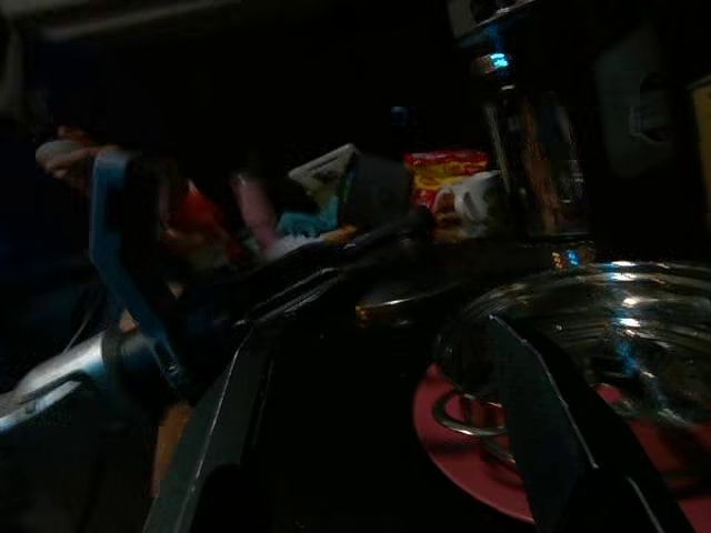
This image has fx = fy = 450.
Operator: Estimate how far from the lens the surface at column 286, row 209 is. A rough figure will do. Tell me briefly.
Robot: From the viewpoint of this photo, the surface at column 286, row 209 is 102 cm away.
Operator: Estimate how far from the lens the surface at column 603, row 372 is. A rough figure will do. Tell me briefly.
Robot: From the viewpoint of this photo, the surface at column 603, row 372 is 25 cm away.
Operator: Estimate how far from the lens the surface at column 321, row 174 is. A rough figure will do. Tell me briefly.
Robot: From the viewpoint of this photo, the surface at column 321, row 174 is 98 cm away.
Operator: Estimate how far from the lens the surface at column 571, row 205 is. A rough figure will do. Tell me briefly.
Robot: From the viewpoint of this photo, the surface at column 571, row 205 is 42 cm away.
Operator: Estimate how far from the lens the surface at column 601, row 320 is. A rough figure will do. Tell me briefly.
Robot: From the viewpoint of this photo, the surface at column 601, row 320 is 28 cm away.
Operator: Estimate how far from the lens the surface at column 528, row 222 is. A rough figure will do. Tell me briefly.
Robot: From the viewpoint of this photo, the surface at column 528, row 222 is 46 cm away.
